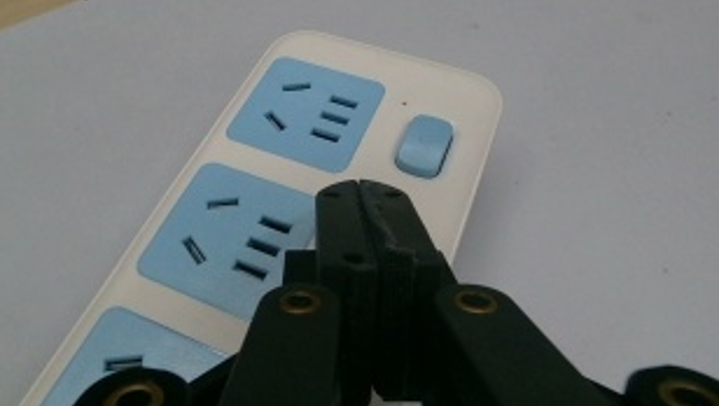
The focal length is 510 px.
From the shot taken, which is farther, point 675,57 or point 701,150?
point 675,57

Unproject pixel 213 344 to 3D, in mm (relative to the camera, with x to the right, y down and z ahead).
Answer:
(-30, 29, 102)

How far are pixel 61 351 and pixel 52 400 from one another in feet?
0.03

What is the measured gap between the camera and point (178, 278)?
0.359ft

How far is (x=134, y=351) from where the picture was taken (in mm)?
100

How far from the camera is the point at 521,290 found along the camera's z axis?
14.1cm

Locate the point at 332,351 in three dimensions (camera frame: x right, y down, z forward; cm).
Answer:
(-0.3, 1.8, 6.2)

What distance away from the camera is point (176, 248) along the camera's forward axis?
0.373 ft

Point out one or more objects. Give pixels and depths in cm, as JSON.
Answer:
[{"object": "small blue rocker switch", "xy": [423, 145], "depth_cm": 12.9}]

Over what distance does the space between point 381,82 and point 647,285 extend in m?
0.09

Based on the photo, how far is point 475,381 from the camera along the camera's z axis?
0.06 m

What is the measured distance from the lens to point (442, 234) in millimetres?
115

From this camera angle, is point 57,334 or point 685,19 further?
point 685,19

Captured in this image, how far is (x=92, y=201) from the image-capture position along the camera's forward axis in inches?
6.09

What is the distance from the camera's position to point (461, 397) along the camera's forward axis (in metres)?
0.07

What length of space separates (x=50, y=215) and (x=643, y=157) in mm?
188

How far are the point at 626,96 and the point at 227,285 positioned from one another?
15.0 cm
